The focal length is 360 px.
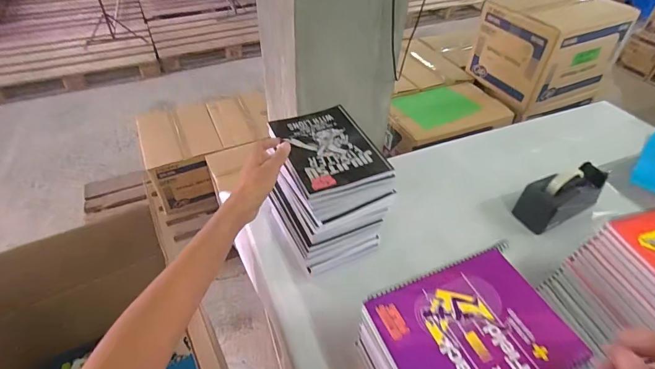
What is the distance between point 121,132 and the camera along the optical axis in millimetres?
2030

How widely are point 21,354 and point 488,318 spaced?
2.536 feet

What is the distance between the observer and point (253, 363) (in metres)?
1.267

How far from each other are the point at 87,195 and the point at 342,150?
149.7 centimetres

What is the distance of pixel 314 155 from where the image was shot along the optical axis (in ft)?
1.926

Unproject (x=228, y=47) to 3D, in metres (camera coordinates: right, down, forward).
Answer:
(-0.677, -0.940, 2.501)

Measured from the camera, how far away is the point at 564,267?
587 millimetres

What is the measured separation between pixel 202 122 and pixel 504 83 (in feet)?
3.975

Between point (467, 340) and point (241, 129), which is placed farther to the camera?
point (241, 129)

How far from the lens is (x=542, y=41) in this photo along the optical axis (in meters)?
1.116

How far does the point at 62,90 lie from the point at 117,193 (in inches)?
33.28

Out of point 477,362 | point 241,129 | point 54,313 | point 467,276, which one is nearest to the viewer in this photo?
point 477,362

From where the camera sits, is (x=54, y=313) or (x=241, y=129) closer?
(x=54, y=313)

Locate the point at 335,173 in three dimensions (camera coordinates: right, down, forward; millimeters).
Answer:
(12, -18, 565)

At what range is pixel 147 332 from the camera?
320 millimetres

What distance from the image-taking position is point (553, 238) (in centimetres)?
73.2

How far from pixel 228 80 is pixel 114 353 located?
2285mm

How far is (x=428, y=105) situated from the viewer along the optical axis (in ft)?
4.272

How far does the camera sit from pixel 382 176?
0.568 meters

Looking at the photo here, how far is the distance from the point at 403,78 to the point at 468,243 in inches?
31.05

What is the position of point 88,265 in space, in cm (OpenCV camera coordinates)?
(-47.0, 15.9, 71.6)

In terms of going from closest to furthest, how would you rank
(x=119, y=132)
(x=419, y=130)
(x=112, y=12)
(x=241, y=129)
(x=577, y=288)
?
1. (x=577, y=288)
2. (x=419, y=130)
3. (x=241, y=129)
4. (x=119, y=132)
5. (x=112, y=12)

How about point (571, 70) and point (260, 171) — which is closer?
point (260, 171)
